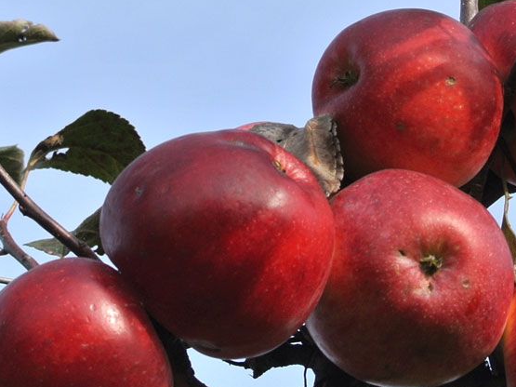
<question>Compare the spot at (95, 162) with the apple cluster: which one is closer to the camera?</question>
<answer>It looks like the apple cluster is nearer.</answer>
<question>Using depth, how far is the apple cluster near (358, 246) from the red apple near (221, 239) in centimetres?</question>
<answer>approx 6.1 cm</answer>
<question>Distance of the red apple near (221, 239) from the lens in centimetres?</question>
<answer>49.6 cm from the camera.</answer>
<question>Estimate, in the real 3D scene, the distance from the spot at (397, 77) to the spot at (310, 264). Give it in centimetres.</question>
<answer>I get 9.6 cm.</answer>
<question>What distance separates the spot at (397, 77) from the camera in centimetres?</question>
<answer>About 56.8 cm from the camera.</answer>
